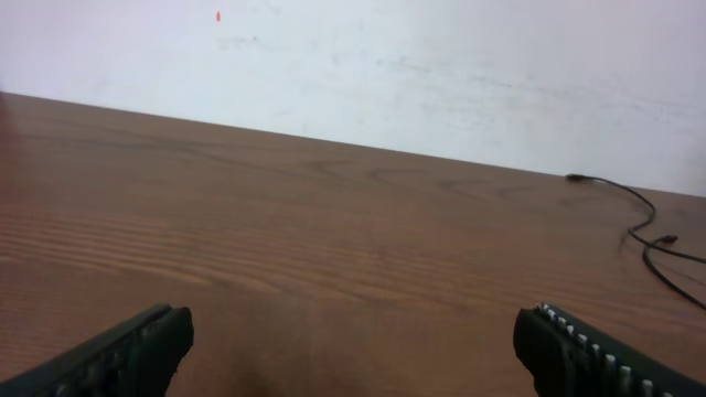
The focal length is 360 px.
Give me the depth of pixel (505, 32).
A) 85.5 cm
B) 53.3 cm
B
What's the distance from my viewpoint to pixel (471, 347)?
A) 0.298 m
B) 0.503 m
A
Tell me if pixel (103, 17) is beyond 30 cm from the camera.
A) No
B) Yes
B
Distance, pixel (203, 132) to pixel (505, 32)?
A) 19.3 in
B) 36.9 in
A
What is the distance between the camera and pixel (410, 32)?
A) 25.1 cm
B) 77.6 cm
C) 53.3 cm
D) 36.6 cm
C
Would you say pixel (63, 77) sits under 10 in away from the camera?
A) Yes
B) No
B
